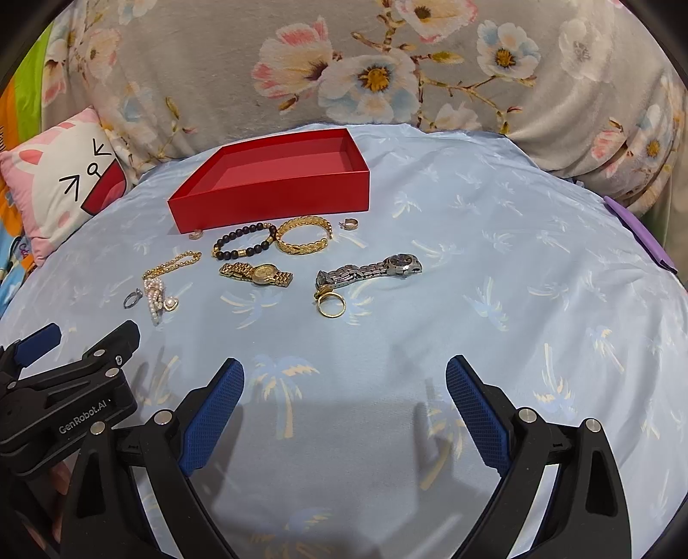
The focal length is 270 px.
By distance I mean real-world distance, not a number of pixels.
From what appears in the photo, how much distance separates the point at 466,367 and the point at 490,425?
31 millimetres

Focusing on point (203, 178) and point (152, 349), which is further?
point (203, 178)

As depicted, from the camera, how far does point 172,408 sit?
0.128 metres

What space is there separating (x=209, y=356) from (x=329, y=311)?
9.0 cm

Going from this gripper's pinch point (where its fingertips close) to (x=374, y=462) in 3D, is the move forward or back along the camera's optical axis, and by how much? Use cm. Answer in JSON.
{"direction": "back", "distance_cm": 1.9}

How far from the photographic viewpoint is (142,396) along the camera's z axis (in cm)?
13.0

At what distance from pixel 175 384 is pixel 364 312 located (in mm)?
141

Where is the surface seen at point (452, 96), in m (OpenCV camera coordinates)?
(0.241, -0.434, 0.450)

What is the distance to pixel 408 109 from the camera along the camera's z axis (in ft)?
1.617

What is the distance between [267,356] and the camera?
0.160 meters

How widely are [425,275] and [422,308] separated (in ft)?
0.124

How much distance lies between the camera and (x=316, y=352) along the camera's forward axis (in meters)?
0.162

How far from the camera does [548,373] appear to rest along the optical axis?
0.135 meters

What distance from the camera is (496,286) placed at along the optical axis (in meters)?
0.200

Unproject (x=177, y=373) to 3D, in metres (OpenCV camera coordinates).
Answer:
(-0.113, 0.057, 0.147)

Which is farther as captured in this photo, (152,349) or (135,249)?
(135,249)

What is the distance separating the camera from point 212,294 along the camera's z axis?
20.3 cm

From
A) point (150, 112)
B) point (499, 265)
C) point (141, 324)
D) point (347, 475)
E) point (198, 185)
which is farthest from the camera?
point (150, 112)

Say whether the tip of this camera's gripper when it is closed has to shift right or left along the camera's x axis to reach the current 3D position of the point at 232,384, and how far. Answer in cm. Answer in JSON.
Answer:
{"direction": "left", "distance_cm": 4.9}

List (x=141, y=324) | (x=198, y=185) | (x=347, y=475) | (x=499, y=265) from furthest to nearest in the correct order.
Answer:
(x=198, y=185) → (x=499, y=265) → (x=141, y=324) → (x=347, y=475)

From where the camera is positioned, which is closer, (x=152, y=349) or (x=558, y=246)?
(x=152, y=349)

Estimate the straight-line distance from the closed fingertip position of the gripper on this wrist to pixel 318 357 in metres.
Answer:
0.035

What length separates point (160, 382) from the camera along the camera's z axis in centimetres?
14.1

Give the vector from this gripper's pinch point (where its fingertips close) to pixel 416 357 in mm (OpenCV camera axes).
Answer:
(42, 5, 27)

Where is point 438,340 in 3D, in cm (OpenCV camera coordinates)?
(6.0, 3.4, 16.4)

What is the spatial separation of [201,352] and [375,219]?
21.5 centimetres

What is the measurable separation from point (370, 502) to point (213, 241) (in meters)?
0.279
